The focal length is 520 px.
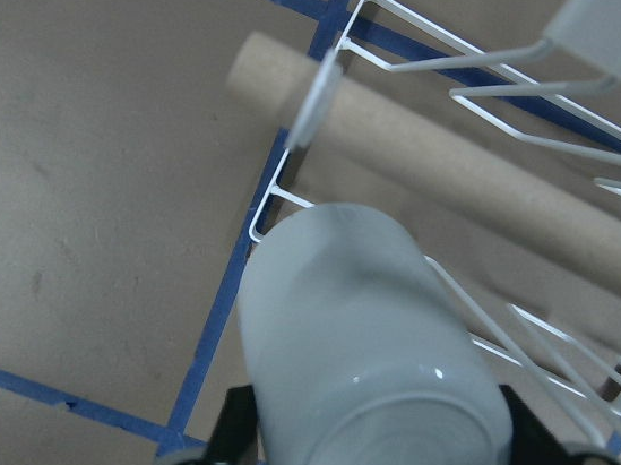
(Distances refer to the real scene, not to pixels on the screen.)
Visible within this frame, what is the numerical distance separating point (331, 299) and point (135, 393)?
0.199m

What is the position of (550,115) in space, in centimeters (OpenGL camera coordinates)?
(12.2, 5.9, -25.8)

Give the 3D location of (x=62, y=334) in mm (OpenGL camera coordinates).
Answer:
(-129, -53, -281)

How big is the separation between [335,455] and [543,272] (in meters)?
0.202

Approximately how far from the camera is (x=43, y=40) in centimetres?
25.3

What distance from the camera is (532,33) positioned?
251mm

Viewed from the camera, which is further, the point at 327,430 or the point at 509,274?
the point at 509,274

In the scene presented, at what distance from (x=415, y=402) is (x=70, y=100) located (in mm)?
227

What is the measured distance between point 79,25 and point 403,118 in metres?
0.220

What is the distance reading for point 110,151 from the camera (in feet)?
0.864

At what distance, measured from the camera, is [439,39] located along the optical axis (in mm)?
251

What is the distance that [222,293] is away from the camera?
27.7 cm

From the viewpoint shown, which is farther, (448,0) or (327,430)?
(448,0)

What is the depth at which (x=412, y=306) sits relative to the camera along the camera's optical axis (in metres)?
0.125

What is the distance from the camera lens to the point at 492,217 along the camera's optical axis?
3.76 inches

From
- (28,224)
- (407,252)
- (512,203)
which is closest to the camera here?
(512,203)

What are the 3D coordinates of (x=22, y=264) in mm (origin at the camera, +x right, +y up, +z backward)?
(-147, -16, -274)

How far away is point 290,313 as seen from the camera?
0.436ft

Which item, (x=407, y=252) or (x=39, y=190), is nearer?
(x=407, y=252)

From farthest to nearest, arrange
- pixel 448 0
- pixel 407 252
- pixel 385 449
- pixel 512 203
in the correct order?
pixel 448 0 > pixel 407 252 > pixel 385 449 > pixel 512 203

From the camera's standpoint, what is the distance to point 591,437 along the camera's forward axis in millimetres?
281

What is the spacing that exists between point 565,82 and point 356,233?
17.5cm

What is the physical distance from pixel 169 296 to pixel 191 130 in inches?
3.42
